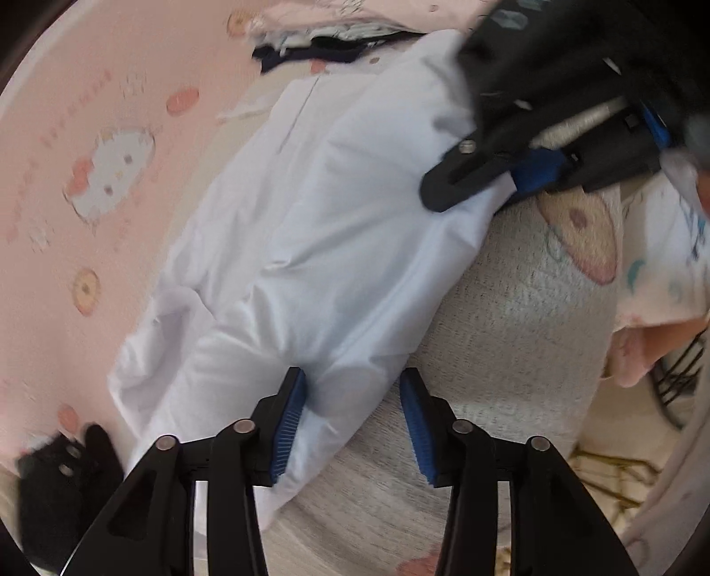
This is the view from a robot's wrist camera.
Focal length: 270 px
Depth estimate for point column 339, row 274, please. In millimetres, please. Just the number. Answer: 128
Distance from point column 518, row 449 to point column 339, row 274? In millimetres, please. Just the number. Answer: 105
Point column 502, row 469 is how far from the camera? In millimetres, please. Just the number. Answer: 61
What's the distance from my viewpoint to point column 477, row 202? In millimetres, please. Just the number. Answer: 100
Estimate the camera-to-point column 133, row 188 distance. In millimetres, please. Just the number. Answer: 338
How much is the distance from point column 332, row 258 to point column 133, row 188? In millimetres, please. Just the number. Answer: 464
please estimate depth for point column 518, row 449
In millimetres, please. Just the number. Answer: 67
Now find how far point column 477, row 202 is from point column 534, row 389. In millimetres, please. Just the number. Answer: 101
